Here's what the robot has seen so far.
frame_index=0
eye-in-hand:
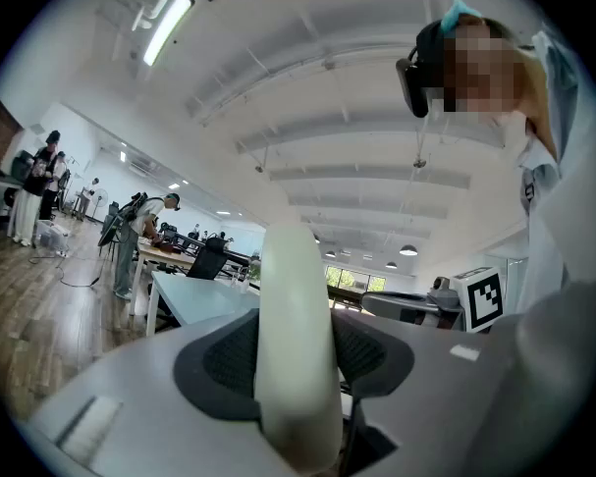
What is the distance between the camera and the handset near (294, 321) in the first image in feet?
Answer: Roughly 0.3 feet.
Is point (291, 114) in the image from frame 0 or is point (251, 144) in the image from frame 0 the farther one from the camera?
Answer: Point (251, 144) in the image from frame 0 is the farther one.
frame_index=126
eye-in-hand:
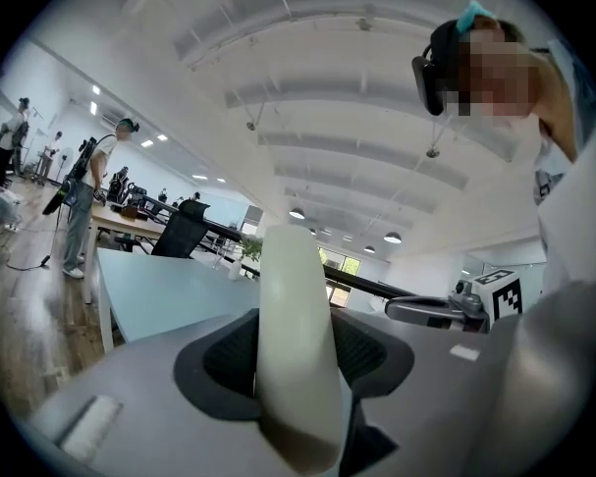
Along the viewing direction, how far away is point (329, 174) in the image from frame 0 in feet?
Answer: Looks like 11.9 feet.
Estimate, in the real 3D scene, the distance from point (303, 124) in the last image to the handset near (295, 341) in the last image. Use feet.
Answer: Straight line: 12.0 feet.
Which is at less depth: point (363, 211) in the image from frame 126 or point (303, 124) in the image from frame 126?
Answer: Point (303, 124) in the image from frame 126, I think.
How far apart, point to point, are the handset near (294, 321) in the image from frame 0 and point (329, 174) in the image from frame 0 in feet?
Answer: approx 13.2 feet
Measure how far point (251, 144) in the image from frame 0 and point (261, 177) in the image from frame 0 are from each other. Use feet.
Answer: Looks like 4.2 feet.
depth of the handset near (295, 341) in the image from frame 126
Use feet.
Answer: Roughly 0.3 feet.
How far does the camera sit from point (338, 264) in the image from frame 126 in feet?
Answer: Approximately 20.0 feet.
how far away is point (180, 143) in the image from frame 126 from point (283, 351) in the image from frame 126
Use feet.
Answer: I'd say 11.1 feet.
